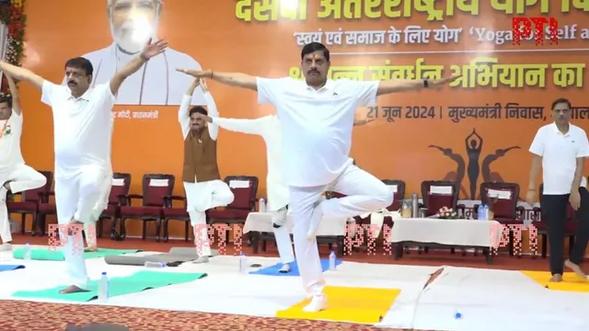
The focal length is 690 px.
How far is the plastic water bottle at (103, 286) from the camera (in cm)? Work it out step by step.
Opposite edges: (103, 271), (102, 301)
Physical size ≈ 20.9 cm
Size in the image = √((103 − 102)² + (301 − 271)²) = 30 px
Distance = focal length × physical size / size in the image = 690 × 20.9 / 30 = 480.7 cm
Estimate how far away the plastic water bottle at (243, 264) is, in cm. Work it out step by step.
Opposite edges: (243, 252), (243, 273)
Physical size ≈ 21.3 cm
Size in the image = 273 − 252 = 21 px
Distance = focal length × physical size / size in the image = 690 × 21.3 / 21 = 699.9 cm
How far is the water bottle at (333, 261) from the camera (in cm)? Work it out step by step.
Opposite edges: (332, 250), (332, 269)
Physical size ≈ 20.8 cm
Size in the image = 269 − 250 = 19 px
Distance = focal length × physical size / size in the image = 690 × 20.8 / 19 = 755.4 cm
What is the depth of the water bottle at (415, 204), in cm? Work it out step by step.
Opposite edges: (415, 193), (414, 217)
Physical size ≈ 32.4 cm
Size in the image = √((415 − 414)² + (217 − 193)²) = 24 px
Distance = focal length × physical size / size in the image = 690 × 32.4 / 24 = 931.5 cm
